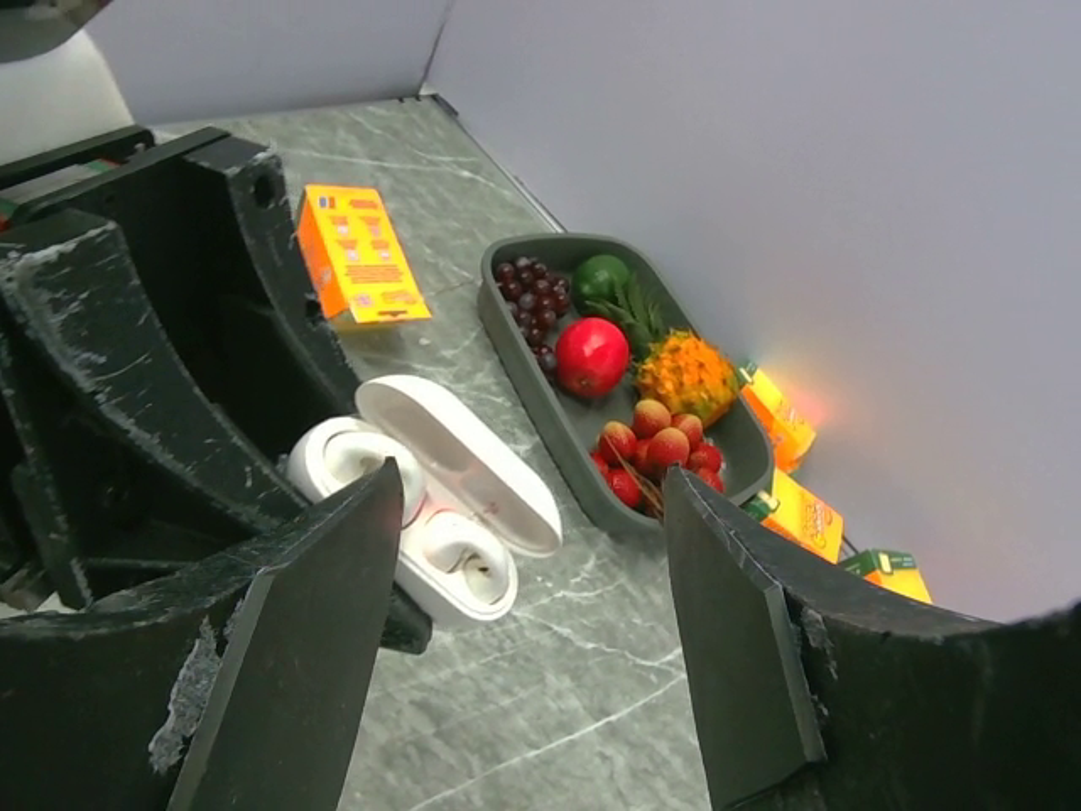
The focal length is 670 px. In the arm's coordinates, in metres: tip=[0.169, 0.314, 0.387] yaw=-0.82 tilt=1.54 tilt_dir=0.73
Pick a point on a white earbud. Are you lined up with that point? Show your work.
White earbud: at (460, 544)
Going straight down, the gripper lands at: (489, 529)
Error right in the picture ≈ -0.006 m
Error up in the picture ≈ -0.005 m
Picture right, in the arm's axes = (cos(yaw), sin(yaw)) = (cos(-0.82), sin(-0.82)) = (0.682, -0.731)
Picture up, in the arm's axes = (-sin(yaw), cos(yaw)) = (0.731, 0.682)
Move = error right · picture right + error up · picture up = -0.006 · (0.682, -0.731) + (-0.005) · (0.731, 0.682) = (-0.008, 0.001) m
Target = tip + move = (0.169, 0.314) + (-0.008, 0.001) = (0.161, 0.315) m
Distance to move = √((-0.008)² + 0.001²) = 0.008 m
Lined up (within 0.02 m)? 0.008 < 0.02, so yes
